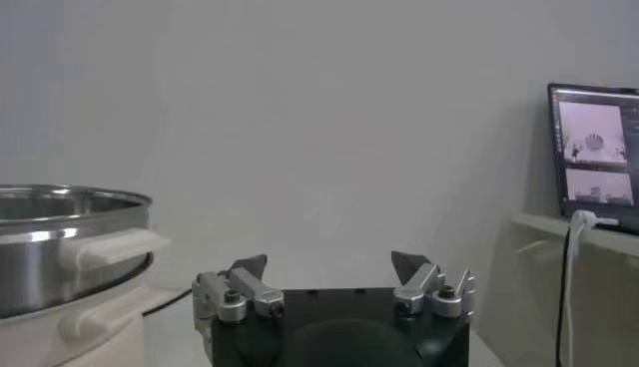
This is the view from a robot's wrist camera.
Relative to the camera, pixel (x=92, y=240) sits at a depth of 0.283 m.
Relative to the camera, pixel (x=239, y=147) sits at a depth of 0.657 m.
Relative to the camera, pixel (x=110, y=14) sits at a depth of 0.652 m.
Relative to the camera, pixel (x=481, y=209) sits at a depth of 0.635 m.
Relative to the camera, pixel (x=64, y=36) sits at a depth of 0.656 m.
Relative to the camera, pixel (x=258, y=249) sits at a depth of 0.662 m.
